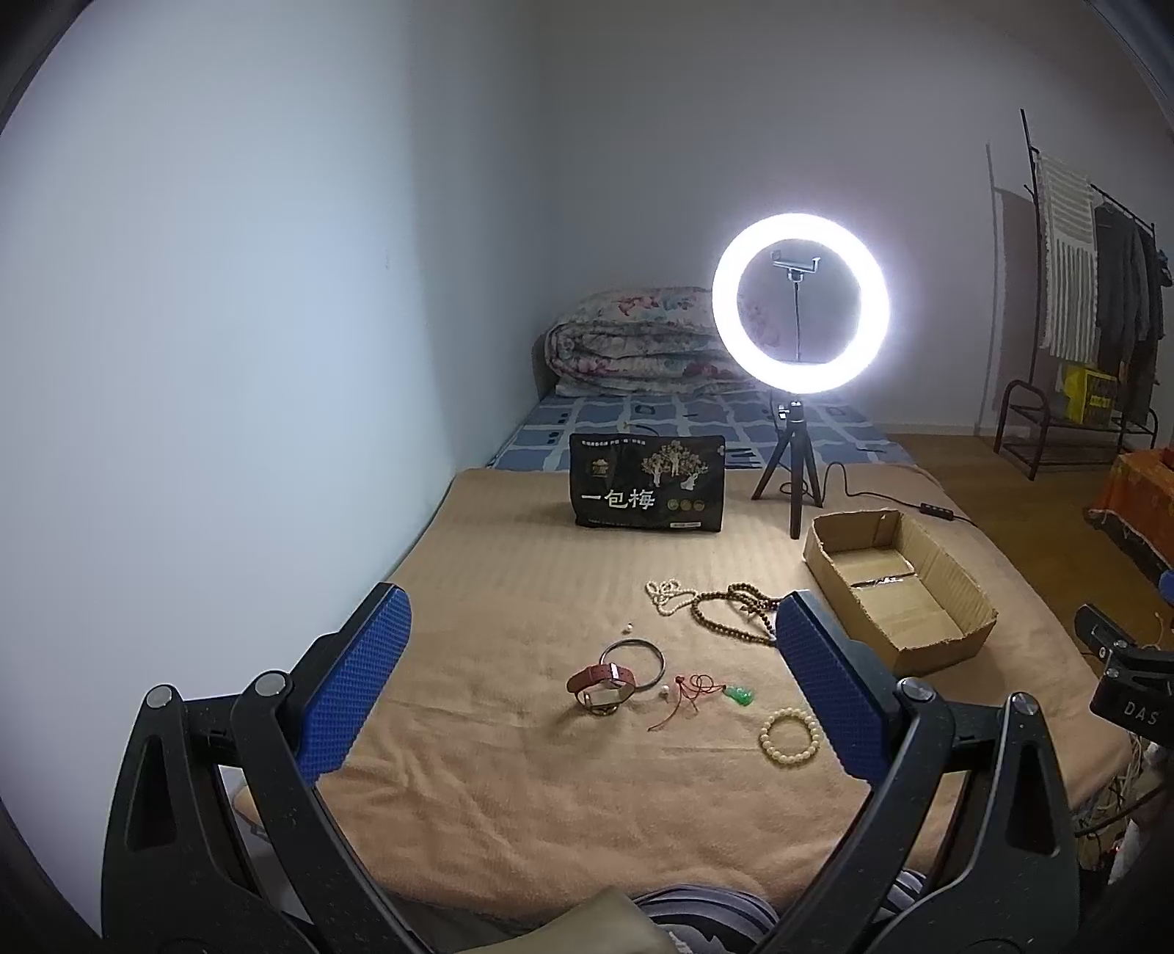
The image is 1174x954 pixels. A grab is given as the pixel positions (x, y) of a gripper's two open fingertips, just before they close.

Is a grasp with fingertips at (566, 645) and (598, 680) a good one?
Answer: No

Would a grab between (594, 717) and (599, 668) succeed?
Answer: Yes

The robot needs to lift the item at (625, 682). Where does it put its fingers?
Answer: [[561, 704], [641, 674]]

